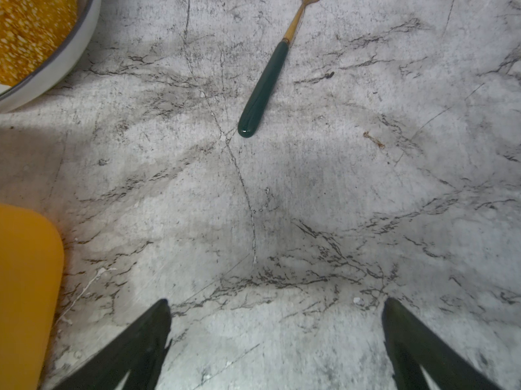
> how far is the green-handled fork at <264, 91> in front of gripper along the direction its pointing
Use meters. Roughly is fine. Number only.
0.13
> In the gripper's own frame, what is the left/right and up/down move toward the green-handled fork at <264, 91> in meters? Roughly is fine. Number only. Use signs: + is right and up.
(-0.01, 0.07)
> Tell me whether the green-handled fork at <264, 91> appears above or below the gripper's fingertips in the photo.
above
